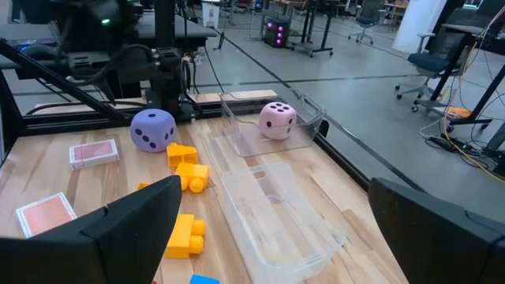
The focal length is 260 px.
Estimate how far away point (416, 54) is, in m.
3.442
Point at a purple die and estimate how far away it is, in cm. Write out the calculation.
Pixel: (153, 122)
Opposite edges: (130, 130), (175, 130)
Size in pixels = 175 - 130 = 45 px
Actual size ≈ 10.0 cm
Depth = focal length × actual size / size in pixels = 260 × 10.0 / 45 = 57.8 cm
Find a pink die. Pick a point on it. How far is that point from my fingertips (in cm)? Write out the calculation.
Where the fingertips would meet: pixel (277, 187), depth ≈ 10.9 cm
Pink die: pixel (278, 115), depth ≈ 68.0 cm
Ahead = object depth - fingertip depth = 68.0 - 10.9 = 57.1 cm
Right of the fingertips ≈ 5.8 cm
Down from the fingertips ≈ -9.2 cm
Distance = √(ahead² + right² + down²) = √(57.1² + 5.8² + (-9.2)²) = 58.1 cm
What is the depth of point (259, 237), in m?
0.452
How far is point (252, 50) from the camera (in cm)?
497.0
